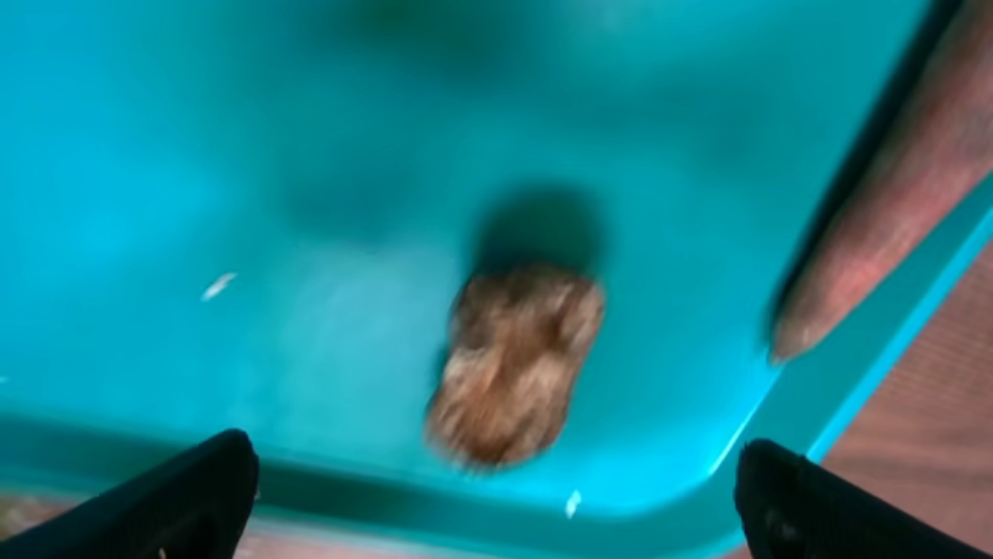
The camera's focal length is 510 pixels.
**Question:** sideways offset the teal tray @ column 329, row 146 vs gripper
**Answer:** left 3.9 cm

**Question:** How far away along the pointing direction is the teal tray from the gripper fingertips?
**Answer:** 4.9 cm

**Question:** Give the vertical distance between the gripper's pointing direction and the teal tray in the hand-mounted camera view.
**Answer:** up 4.8 cm

